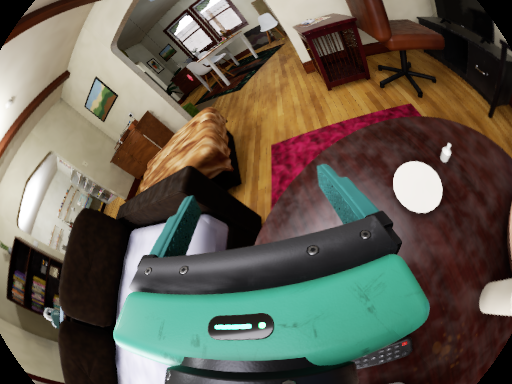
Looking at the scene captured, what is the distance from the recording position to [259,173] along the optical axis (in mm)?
1284

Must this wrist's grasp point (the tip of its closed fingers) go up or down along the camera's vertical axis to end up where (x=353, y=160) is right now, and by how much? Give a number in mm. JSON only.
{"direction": "up", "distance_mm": 86}

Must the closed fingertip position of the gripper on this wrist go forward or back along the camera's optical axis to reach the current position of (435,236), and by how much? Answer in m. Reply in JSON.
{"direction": "forward", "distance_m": 0.078}

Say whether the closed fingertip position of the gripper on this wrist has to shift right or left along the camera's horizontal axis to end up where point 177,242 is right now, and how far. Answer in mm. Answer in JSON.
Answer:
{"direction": "left", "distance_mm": 53}

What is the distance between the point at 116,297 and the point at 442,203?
4.801 ft

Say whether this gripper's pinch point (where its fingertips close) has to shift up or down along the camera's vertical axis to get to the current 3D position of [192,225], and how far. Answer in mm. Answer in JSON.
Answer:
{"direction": "down", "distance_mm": 29}

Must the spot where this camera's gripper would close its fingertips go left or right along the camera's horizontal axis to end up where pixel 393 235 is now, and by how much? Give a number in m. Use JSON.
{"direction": "right", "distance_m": 0.063}

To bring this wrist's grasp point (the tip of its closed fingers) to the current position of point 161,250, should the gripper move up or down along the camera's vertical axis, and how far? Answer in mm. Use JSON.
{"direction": "down", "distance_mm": 38}

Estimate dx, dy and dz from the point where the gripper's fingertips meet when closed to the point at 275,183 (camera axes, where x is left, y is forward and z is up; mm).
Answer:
(-128, 999, 54)

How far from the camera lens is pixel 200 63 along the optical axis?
253.8 centimetres

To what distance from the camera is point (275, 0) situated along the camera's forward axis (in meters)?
0.955

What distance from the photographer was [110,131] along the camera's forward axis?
7.845 feet

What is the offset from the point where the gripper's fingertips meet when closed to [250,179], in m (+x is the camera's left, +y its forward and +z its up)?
(0.040, 1.152, 0.091)

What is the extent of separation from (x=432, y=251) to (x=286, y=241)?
410mm

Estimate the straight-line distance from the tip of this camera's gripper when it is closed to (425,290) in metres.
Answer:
0.401

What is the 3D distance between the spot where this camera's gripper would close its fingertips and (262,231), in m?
0.356

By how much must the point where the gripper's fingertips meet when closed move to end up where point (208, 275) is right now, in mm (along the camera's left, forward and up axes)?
(17, -95, -32)

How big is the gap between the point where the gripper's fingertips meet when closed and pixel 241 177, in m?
1.228

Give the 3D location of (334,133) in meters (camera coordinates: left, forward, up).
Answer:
(-0.536, 1.077, 0.399)

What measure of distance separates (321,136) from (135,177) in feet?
10.864
